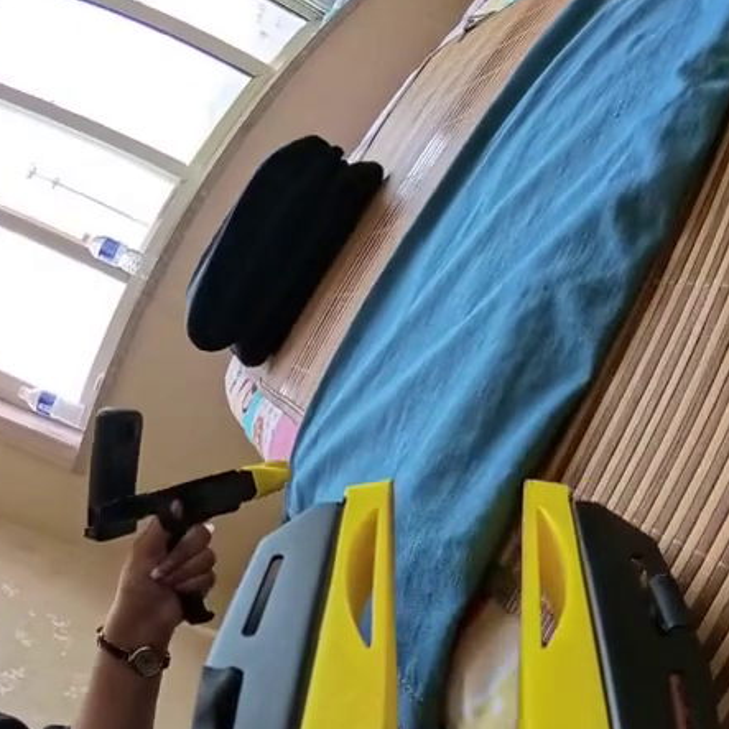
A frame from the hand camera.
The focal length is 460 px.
<question>Next, the distance between the spot at pixel (x=723, y=515) and the spot at pixel (x=236, y=152). [millimeters]</question>
<answer>1524 millimeters</answer>
<question>camera to the spot at pixel (x=696, y=553) distance pls
[millimeters]</question>
<answer>91 millimeters</answer>
<question>dist the spot at pixel (x=63, y=377) to the spot at pixel (x=239, y=222)? [millimeters]</question>
<answer>1130 millimeters</answer>
<question>Tell me the distance between the spot at pixel (x=246, y=106) and the spot at pixel (x=696, y=553). [millimeters]</question>
<answer>1794 millimeters</answer>
<question>Compute the depth of the spot at pixel (x=236, y=270) in camera coordinates. [millimeters]</question>
<answer>674 millimeters</answer>
<question>So is the spot at pixel (x=246, y=106) further from the camera than 1100 millimeters, would you say? (Y/N)</question>
<answer>Y</answer>
